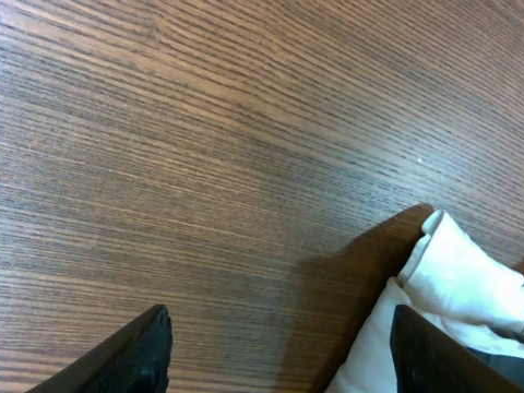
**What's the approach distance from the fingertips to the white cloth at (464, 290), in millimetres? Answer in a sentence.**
In the gripper's forward direction, the gap from the tips to the white cloth at (464, 290) measures 92 millimetres.

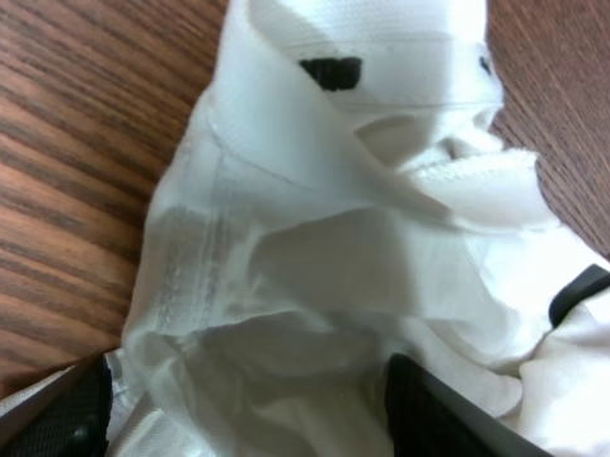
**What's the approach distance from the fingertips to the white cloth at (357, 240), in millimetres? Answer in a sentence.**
In the gripper's forward direction, the gap from the tips to the white cloth at (357, 240) measures 9 millimetres.

